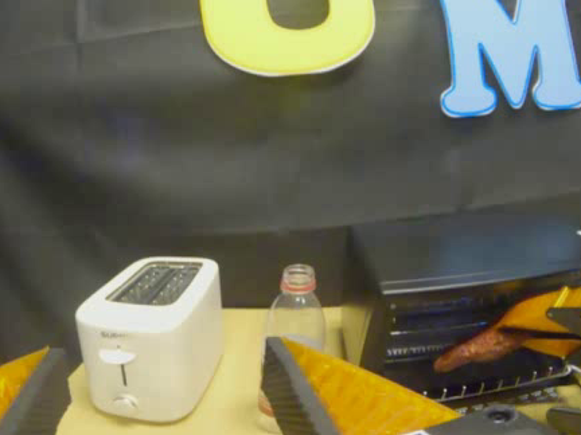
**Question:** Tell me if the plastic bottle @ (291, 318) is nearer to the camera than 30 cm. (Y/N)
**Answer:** N.

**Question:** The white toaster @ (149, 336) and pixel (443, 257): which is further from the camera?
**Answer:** Probably pixel (443, 257).

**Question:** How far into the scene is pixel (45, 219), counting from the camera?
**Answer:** Approximately 75.7 cm.

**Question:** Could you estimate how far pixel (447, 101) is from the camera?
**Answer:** It's roughly 73.3 cm from the lens.

